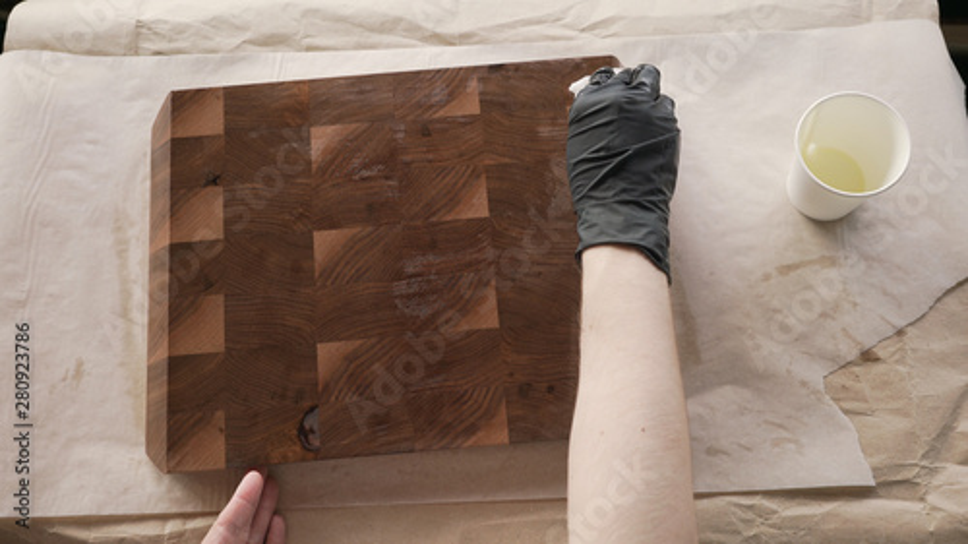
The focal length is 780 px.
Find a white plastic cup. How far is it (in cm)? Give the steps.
Location: (847, 153)
Edges: (798, 208), (889, 105)
Apparent size = sqrt((889 - 798)^2 + (208 - 105)^2) = 137 px
Real size ≈ 10.3 cm
Depth = focal length * real size / apparent size = 780 * 10.3 / 137 = 58.6 cm
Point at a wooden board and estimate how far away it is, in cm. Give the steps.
Location: (361, 268)
Edges: (148, 353), (566, 182)
Apparent size = sqrt((566 - 148)^2 + (353 - 182)^2) = 452 px
Real size ≈ 34.1 cm
Depth = focal length * real size / apparent size = 780 * 34.1 / 452 = 58.8 cm
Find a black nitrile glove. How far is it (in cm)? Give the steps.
Location: (624, 161)
Edges: (620, 72), (628, 244)
Apparent size = sqrt((628 - 620)^2 + (244 - 72)^2) = 172 px
Real size ≈ 12.7 cm
Depth = focal length * real size / apparent size = 780 * 12.7 / 172 = 57.6 cm
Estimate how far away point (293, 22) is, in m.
0.690
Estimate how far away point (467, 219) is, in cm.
59.1
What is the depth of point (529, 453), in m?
0.594
